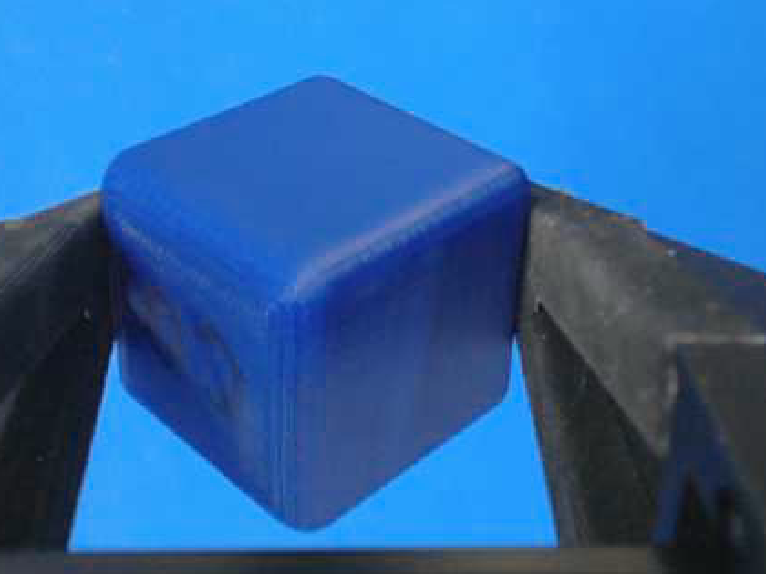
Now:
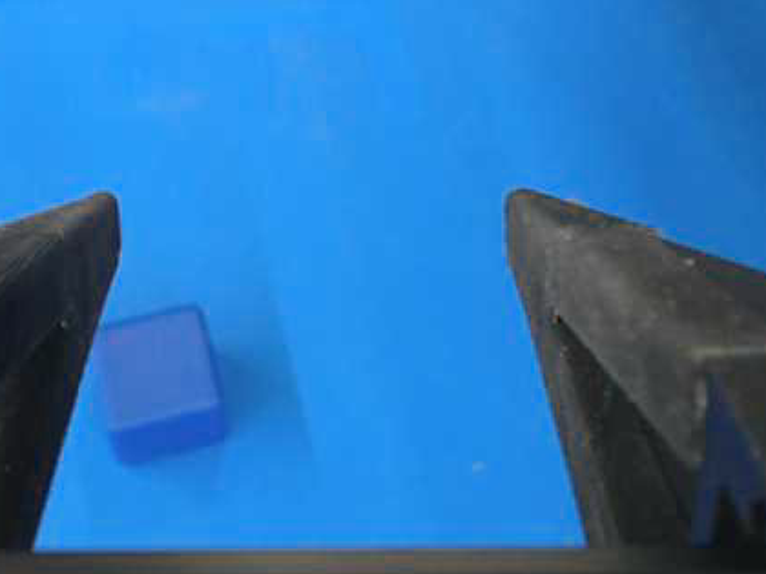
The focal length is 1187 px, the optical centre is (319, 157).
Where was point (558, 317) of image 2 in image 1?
on the gripper
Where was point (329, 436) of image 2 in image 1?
[519, 451]
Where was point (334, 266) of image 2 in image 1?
hidden
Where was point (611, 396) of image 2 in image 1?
on the gripper
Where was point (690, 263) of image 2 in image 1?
on the gripper
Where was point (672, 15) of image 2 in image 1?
out of view
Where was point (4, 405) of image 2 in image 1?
on the gripper
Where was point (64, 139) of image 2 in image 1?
out of view
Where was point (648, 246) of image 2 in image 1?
on the gripper
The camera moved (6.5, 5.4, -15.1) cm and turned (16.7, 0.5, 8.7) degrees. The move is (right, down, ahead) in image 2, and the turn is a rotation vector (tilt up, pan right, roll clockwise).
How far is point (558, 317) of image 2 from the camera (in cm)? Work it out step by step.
In image 1: it moves with the camera, so can't triangulate
Estimated depth ≈ 13.2 cm
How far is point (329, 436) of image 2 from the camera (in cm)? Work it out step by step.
In image 1: (519, 451)
Lens distortion: small
Without the rotation = (519, 451) rotated by (-16.7, -0.5, -8.7) degrees = (608, 817)
Shift in y = 817 − 436 = 381 px
Pixels from centre = 817 − 157 = 660 px
Depth = (focal length × move down − pixels from centre × move ahead) ÷ shift = (1187 × 5.4 − 660 × (-15.1)) ÷ 381 = (6409.8 − (-9966)) ÷ 381 = 16375.8 ÷ 381 = 43.0 cm
